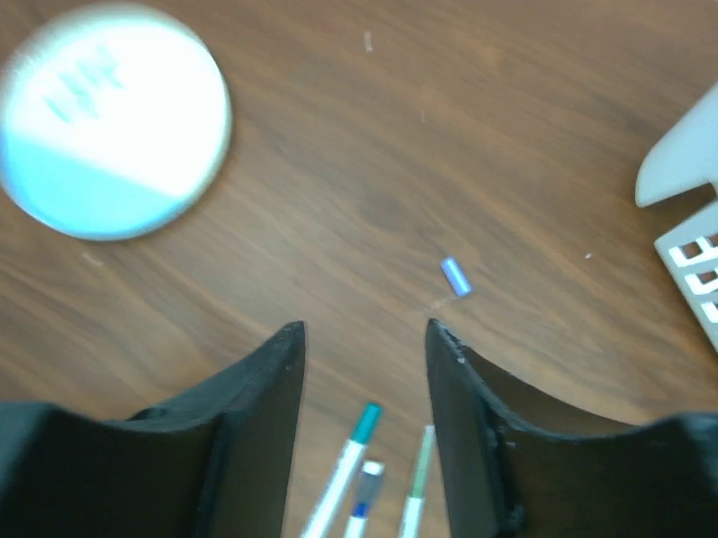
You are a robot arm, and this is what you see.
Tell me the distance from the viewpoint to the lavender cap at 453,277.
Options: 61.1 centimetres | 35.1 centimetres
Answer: 35.1 centimetres
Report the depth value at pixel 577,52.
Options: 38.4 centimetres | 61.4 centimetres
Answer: 38.4 centimetres
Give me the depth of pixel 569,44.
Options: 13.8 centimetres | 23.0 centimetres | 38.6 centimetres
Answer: 38.6 centimetres
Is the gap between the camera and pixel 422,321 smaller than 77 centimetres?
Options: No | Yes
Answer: Yes
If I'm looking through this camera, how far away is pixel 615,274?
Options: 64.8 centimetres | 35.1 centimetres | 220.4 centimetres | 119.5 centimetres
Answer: 35.1 centimetres
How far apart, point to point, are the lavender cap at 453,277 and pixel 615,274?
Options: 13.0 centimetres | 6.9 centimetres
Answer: 13.0 centimetres
